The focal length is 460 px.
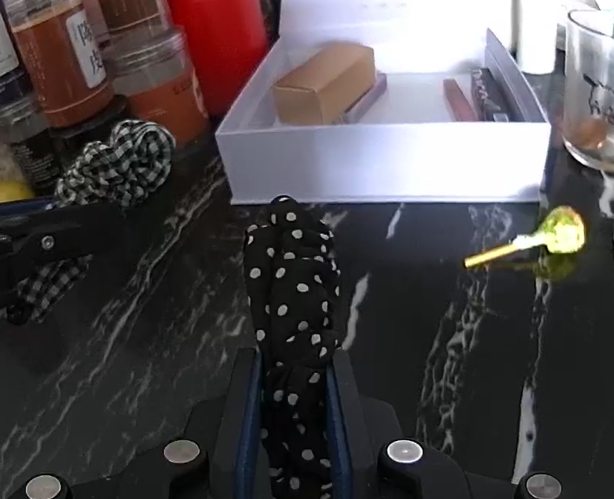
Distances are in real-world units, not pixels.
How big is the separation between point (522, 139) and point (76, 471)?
0.317 metres

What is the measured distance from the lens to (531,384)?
0.635 ft

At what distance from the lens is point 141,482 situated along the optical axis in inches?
2.60

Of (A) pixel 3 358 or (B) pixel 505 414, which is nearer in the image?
(B) pixel 505 414

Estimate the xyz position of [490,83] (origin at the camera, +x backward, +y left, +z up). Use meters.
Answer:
(-0.362, -0.162, 0.145)

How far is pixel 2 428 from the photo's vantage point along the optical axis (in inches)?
8.33

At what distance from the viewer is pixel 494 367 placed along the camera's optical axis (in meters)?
0.205

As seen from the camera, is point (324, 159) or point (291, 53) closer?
point (324, 159)

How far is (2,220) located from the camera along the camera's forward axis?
0.120 m

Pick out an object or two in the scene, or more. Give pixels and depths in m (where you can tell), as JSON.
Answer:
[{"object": "black polka-dot scrunchie", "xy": [294, 322], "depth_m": 0.118}, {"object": "glass mug", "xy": [613, 91]}, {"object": "green lollipop", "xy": [548, 240], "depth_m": 0.243}]

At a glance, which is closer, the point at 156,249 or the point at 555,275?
the point at 555,275

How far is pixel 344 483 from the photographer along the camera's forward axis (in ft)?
0.238

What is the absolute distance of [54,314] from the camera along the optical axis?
0.277 m

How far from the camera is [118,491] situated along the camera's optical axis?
0.207ft

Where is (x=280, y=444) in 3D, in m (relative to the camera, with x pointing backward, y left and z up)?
(-0.109, 0.007, -0.049)

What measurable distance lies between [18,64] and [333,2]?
0.324 metres

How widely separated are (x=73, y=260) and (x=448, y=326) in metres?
0.180

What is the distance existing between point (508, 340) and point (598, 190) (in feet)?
0.517
